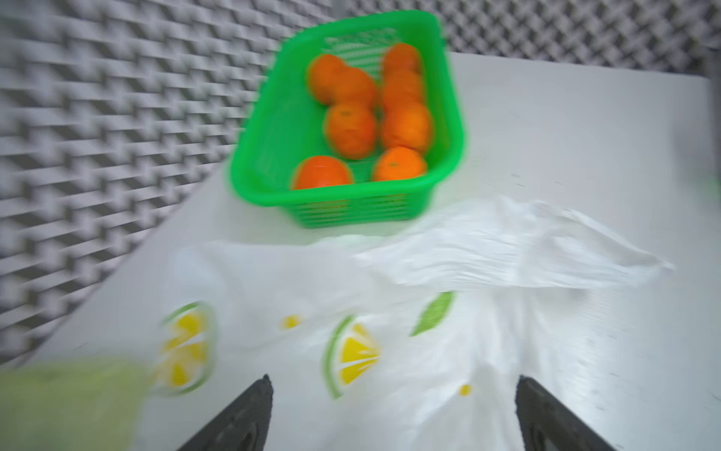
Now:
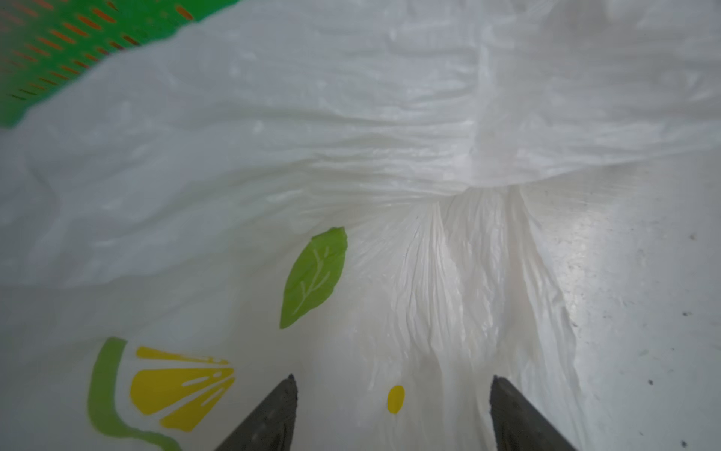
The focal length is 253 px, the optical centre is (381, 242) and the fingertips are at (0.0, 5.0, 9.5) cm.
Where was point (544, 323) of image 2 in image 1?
[543, 355]
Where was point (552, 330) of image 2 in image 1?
[547, 361]
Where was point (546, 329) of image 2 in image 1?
[544, 358]
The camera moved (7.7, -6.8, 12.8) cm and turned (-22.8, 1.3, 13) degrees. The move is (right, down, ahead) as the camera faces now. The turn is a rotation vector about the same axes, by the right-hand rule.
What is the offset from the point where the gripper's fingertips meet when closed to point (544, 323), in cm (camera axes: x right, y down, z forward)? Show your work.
In image 1: (543, 355)
Lens distortion: small, but non-square pixels can throw off triangulation
Estimated depth ~ 12.1 cm
Right of the camera ~ 7.7 cm
Down from the camera ~ 3.6 cm
From the fingertips = (right, down, depth) - fingertips = (7.7, 3.6, 12.1) - (0.0, 5.0, 9.5) = (7.7, -1.4, 2.6) cm
Between the fingers? no
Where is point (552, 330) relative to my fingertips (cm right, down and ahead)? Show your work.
In image 1: (547, 361)
Lens distortion: small
Without the rotation = (547, 361) rotated by (22.8, -1.3, -13) degrees = (538, 217)
Shift in y = 217 - 330 = -113 px
Pixels from centre = 217 - 242 = -25 px
Depth = (focal length * move down - pixels from centre * move ahead) / shift = (253 * (-6.8) - (-25) * 12.8) / (-113) = (-1720.4 - (-320)) / (-113) = -1400.4 / (-113) = 12.4 cm
Right of the camera ~ 8.3 cm
Down from the camera ~ 4.0 cm
From the fingertips = (right, down, depth) - fingertips = (8.3, 4.0, 12.4) - (0.0, 5.0, 9.5) = (8.3, -1.0, 2.9) cm
Between the fingers? no
